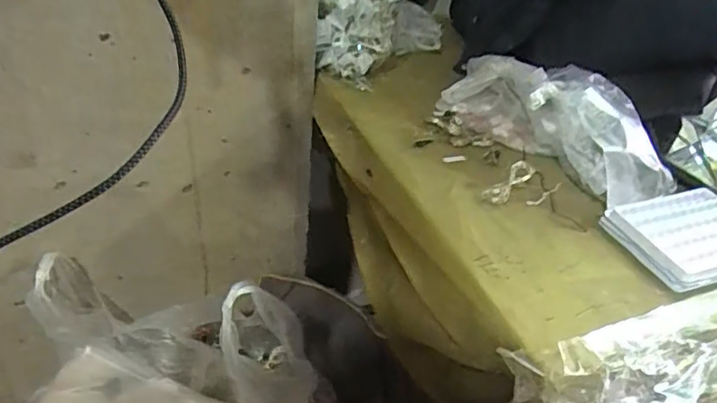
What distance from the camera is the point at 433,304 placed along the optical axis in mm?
471

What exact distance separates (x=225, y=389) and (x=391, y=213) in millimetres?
362

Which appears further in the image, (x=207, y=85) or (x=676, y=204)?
(x=207, y=85)

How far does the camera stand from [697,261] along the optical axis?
47.9 centimetres

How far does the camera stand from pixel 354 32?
2.583 ft

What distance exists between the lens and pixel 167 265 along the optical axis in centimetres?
76.9

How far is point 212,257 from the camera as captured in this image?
2.613 ft

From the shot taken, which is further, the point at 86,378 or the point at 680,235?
the point at 86,378

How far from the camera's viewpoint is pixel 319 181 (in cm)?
102.2

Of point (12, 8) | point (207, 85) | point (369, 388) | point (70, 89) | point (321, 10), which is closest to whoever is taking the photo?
point (12, 8)

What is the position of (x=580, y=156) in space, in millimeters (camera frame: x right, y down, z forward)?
(223, -45, 570)

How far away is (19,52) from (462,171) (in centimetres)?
44.8

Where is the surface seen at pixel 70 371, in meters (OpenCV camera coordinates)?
(-0.350, 0.207, 0.680)

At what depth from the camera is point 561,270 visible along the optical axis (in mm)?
470

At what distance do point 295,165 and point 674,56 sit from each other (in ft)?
1.589

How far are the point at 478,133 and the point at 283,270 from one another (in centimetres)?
38.1

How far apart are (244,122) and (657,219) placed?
1.565 feet

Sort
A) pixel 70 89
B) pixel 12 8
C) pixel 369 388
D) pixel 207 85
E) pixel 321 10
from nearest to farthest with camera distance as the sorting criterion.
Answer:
1. pixel 12 8
2. pixel 70 89
3. pixel 207 85
4. pixel 321 10
5. pixel 369 388

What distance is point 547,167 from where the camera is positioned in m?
0.603

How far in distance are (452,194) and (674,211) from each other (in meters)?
0.208

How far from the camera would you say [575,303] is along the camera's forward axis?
44.1 centimetres

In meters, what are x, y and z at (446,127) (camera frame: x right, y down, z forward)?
(0.101, -0.085, 0.652)

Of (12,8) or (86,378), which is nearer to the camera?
(12,8)
